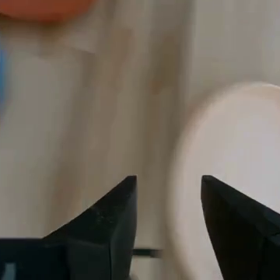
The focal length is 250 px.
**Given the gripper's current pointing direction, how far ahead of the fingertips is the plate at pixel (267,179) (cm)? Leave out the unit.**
9.9

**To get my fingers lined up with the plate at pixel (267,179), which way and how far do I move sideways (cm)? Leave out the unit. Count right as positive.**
+9.3

